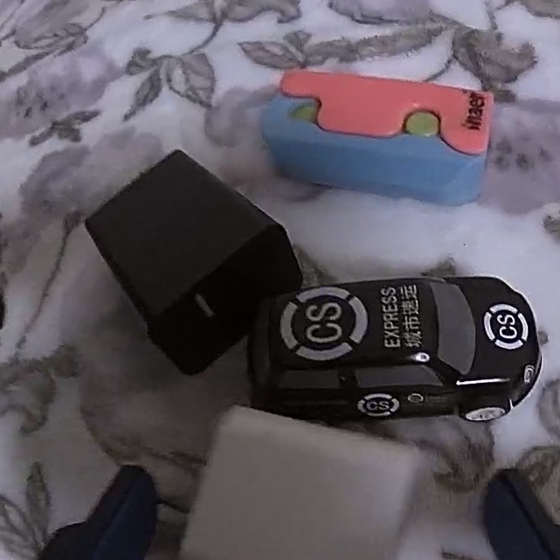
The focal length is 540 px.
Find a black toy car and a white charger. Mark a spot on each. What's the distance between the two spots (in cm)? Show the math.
Black toy car: at (410, 345), depth ≈ 11.4 cm
White charger: at (298, 515), depth ≈ 10.1 cm
Offset in the image plane ≈ 4.0 cm
Depth offset = 11.4 - 10.1 = 1.3 cm
Straight-line distance = √(offset in the image plane² + depth offset²) = √(4.0² + 1.3²) = 4.2 cm
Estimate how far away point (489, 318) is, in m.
0.123
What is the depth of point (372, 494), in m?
0.100
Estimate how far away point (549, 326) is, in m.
0.137
